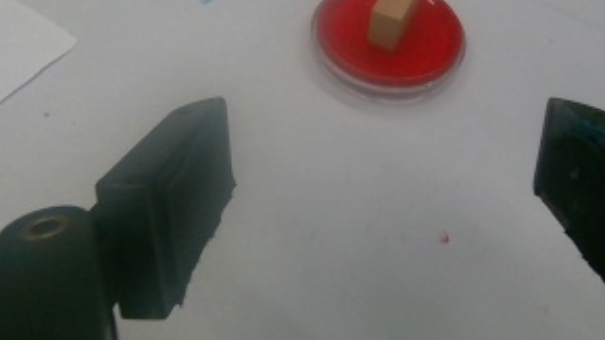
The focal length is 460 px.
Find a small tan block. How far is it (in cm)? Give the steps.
Pixel: (397, 9)
Endpoints: (377, 2), (410, 15)
Size in pixels = √((410 - 377)² + (15 - 2)²) = 35 px
Real size ≈ 1.7 cm
Distance from the camera = focal length × real size / size in pixels = 460 × 1.7 / 35 = 22.3 cm
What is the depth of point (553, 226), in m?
0.195
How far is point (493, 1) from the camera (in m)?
0.277
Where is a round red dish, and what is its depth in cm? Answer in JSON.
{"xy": [339, 40], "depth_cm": 22.7}
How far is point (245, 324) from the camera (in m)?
0.163
